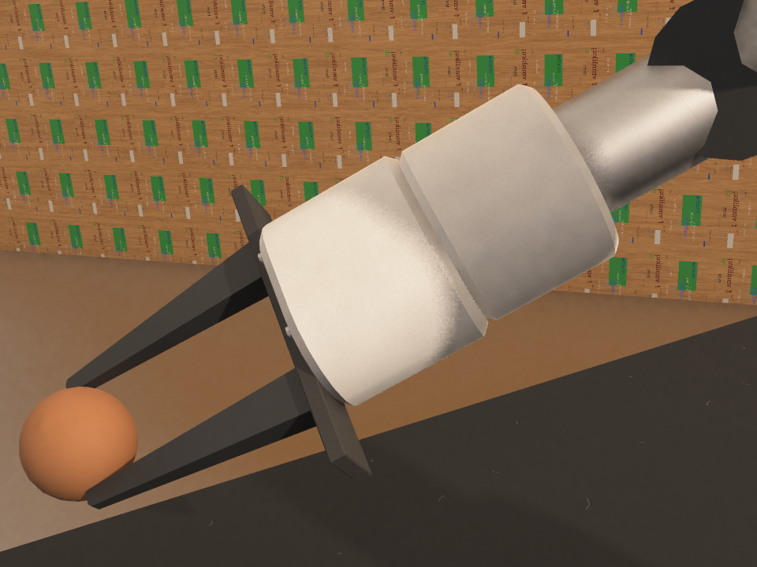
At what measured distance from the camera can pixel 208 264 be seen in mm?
3297

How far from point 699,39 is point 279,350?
230.4 cm

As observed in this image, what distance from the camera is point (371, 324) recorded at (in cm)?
29.7

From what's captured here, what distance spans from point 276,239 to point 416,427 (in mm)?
224

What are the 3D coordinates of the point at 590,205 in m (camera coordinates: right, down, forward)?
(0.067, -0.025, 0.290)

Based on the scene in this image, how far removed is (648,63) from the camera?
0.304 metres

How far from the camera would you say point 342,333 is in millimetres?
298

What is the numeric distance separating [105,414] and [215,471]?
1687mm

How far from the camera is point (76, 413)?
1.079 ft

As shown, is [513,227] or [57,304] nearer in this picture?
[513,227]

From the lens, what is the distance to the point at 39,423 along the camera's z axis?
328mm

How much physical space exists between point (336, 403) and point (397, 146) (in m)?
2.616

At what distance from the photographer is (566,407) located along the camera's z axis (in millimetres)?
526

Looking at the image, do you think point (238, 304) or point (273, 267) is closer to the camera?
point (273, 267)

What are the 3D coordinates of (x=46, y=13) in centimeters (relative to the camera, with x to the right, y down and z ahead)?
(-116.0, -94.3, 317.5)

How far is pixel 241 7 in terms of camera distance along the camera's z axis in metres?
2.908

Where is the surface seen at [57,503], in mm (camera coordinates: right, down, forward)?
(-662, 455, 1878)

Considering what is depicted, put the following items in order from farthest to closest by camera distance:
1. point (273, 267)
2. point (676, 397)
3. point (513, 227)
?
point (676, 397) > point (273, 267) > point (513, 227)

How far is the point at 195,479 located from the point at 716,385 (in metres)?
1.557

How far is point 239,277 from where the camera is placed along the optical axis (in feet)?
1.133

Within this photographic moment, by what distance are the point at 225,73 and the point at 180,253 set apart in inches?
27.49

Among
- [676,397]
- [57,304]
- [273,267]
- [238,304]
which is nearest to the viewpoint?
[273,267]
